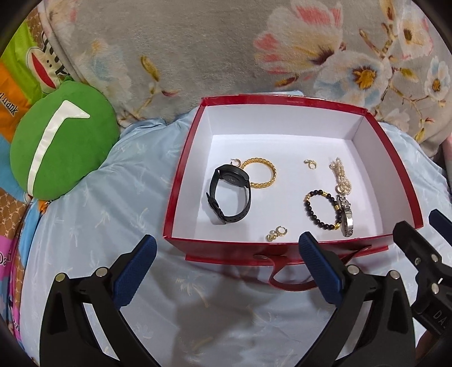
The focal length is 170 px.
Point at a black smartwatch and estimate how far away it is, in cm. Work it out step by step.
Pixel: (231, 174)
Opposite edges: (224, 164), (232, 222)
Size in the image = sqrt((232 - 224)**2 + (222 - 164)**2) = 59 px
True size ~ 8.1 cm
Depth = focal length * true size / size in the image = 170 * 8.1 / 59 = 23.3 cm
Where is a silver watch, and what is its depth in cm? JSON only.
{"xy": [347, 219], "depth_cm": 20.4}
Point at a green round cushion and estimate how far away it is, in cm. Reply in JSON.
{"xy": [85, 138], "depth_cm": 31.7}
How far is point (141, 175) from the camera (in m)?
0.30
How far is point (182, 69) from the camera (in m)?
0.29
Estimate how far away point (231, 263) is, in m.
0.20
